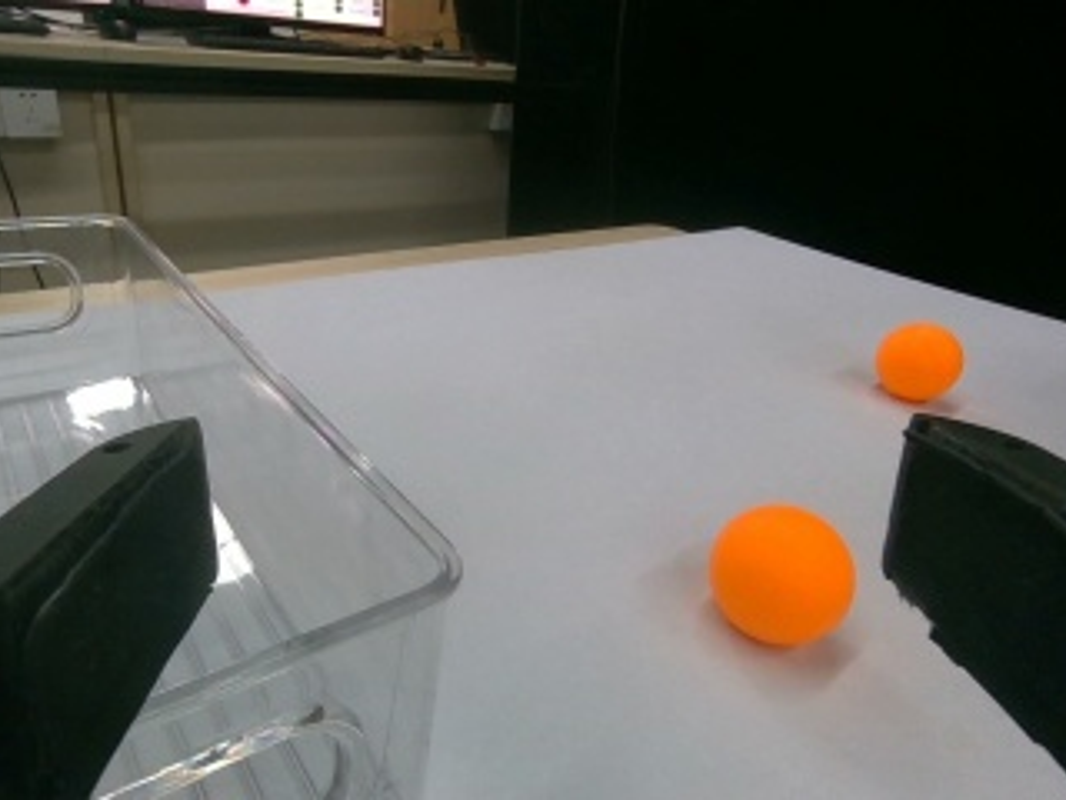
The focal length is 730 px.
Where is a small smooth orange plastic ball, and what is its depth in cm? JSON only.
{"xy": [784, 558], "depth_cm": 19.9}
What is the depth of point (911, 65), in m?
0.875
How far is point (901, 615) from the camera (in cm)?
23.1
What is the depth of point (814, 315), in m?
0.491
